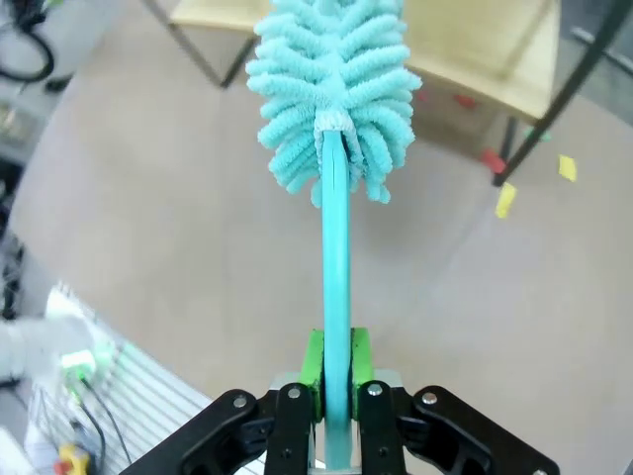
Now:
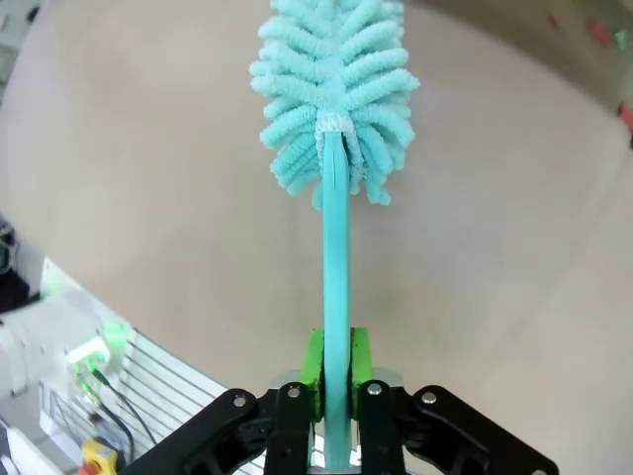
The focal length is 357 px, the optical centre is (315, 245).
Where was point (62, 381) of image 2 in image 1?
[53, 383]
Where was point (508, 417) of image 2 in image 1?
hidden
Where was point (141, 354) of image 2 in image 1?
[122, 370]
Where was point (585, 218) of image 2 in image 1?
[444, 248]
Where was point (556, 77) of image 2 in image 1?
[421, 144]
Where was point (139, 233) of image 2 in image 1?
[127, 259]
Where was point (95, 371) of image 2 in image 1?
[82, 379]
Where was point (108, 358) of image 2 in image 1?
[94, 370]
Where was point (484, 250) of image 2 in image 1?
[356, 275]
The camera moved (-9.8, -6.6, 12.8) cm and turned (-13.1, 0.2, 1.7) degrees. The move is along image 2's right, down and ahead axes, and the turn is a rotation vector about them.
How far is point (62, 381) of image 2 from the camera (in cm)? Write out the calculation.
In image 1: (53, 383)
Lens distortion: too large to triangulate
Estimated depth ≈ 45.3 cm
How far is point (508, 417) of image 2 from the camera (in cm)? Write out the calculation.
In image 1: hidden, so can't triangulate
Estimated depth ≈ 28.8 cm
